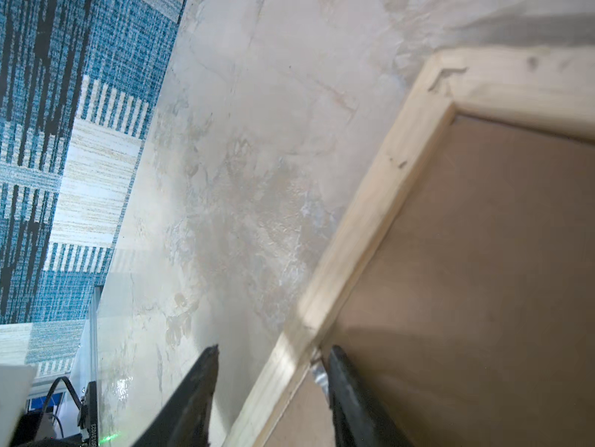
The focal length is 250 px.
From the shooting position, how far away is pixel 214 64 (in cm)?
25.2

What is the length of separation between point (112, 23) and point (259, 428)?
1.811 feet

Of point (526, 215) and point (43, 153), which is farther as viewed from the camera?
point (43, 153)

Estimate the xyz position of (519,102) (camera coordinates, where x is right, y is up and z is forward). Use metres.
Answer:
(0.062, 0.032, 0.078)

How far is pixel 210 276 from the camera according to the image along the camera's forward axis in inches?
7.77

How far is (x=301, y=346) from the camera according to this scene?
110mm

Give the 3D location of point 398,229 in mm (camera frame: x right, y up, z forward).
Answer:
(37, -2, 98)

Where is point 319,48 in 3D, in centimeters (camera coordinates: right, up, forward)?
(1.2, 9.5, 14.7)

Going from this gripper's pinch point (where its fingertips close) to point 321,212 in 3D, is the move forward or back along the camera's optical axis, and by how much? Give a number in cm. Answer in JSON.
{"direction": "forward", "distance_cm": 3.6}

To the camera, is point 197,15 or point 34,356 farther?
point 34,356

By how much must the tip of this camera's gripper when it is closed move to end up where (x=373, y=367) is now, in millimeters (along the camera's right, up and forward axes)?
(39, -1, 3)

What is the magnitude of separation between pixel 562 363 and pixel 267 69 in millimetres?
200

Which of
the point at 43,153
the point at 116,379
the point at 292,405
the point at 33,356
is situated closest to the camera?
the point at 292,405

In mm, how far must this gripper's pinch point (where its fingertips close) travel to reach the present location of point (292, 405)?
38

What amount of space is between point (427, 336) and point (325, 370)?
0.148 ft

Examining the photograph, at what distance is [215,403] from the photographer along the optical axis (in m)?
0.169

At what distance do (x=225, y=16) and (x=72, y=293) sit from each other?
65.4 centimetres

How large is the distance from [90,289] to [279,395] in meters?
0.681

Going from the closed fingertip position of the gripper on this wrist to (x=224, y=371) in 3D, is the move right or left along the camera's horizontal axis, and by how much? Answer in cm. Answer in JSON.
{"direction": "left", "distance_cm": 3.9}

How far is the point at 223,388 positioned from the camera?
16.5cm

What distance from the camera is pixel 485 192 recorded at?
0.276 ft

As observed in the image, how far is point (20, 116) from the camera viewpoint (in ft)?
1.184

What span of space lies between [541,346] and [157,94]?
581 mm

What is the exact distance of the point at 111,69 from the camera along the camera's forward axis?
402 mm

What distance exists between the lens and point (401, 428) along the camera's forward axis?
0.293ft

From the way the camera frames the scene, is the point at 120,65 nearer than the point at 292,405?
No

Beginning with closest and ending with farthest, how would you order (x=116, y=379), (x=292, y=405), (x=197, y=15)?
1. (x=292, y=405)
2. (x=197, y=15)
3. (x=116, y=379)
